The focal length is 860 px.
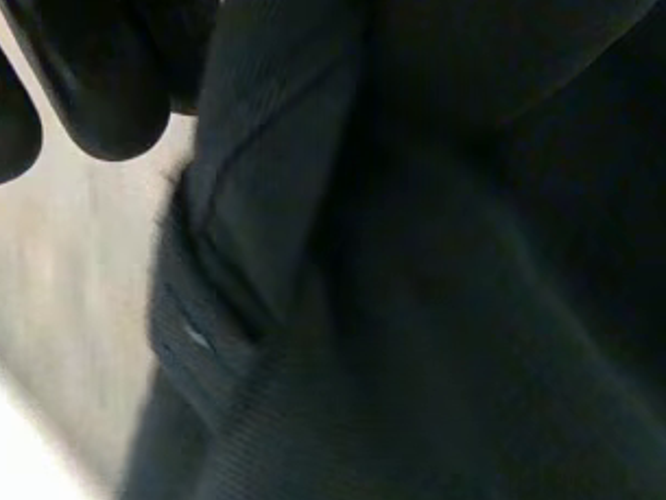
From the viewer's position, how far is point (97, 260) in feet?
1.693

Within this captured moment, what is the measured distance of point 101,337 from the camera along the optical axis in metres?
0.517

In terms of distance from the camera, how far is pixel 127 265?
1.684ft

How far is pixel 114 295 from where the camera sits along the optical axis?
0.515 metres

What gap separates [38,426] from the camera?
0.514 m
